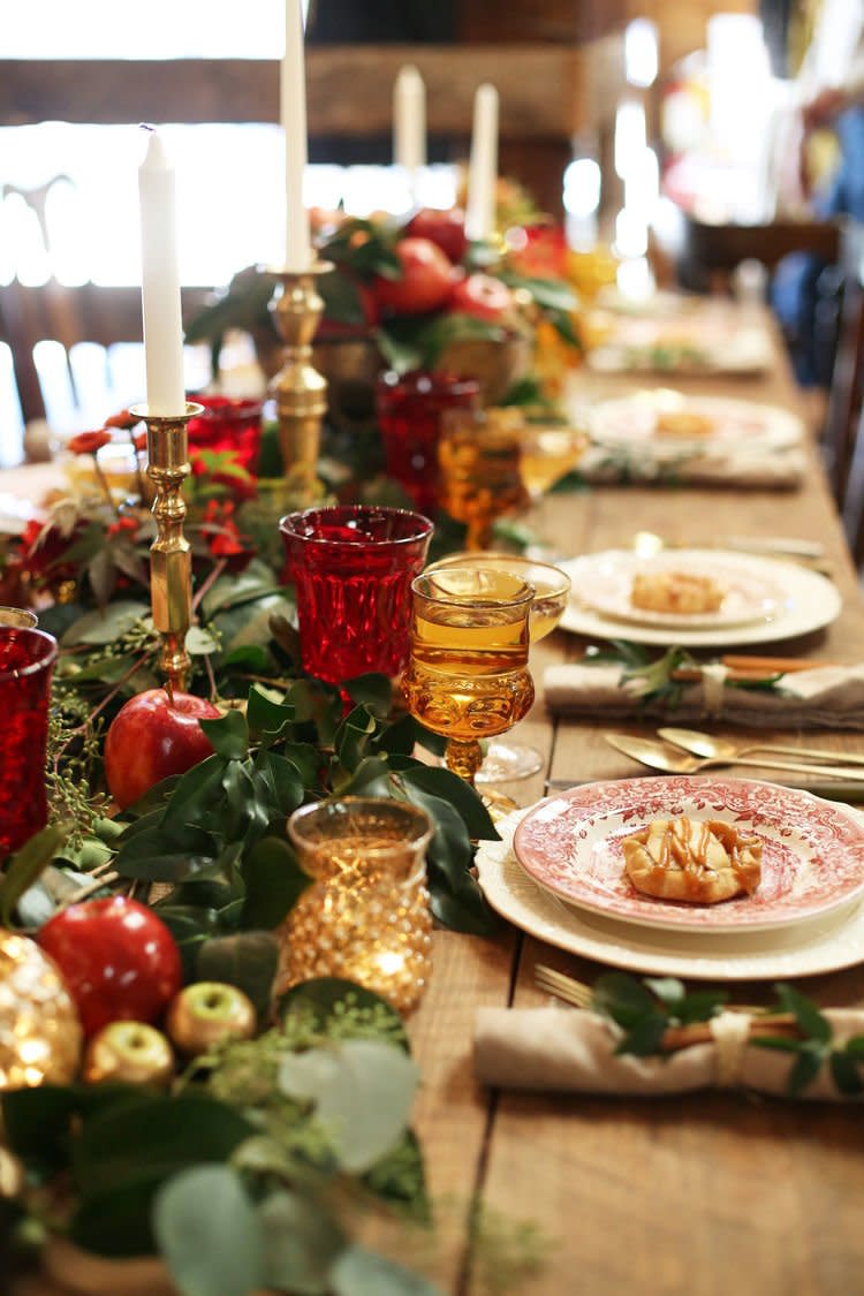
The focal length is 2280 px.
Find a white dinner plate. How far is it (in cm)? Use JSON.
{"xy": [783, 620], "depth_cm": 210.4}
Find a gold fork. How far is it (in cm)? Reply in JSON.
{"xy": [672, 1033], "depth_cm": 142.7}
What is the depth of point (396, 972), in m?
1.473
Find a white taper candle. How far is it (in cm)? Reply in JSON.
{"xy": [159, 281], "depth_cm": 165.2}
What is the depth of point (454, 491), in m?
2.374
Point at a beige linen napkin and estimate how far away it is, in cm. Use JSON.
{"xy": [698, 467], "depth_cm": 276.3}
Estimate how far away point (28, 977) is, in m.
1.372
